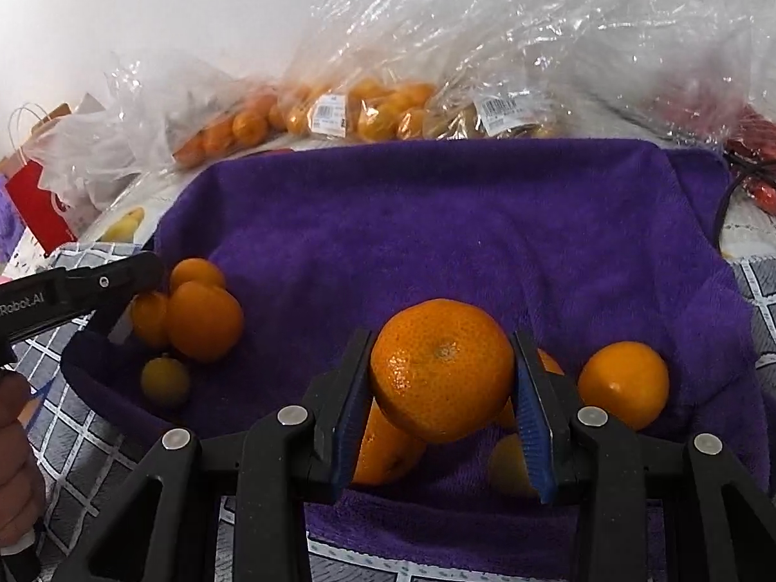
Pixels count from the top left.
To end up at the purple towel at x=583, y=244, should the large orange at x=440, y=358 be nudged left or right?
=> Right
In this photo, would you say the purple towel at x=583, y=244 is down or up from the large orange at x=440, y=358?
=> Up
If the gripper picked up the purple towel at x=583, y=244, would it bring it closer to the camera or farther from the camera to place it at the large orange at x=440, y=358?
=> Closer
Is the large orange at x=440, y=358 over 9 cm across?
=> Nope
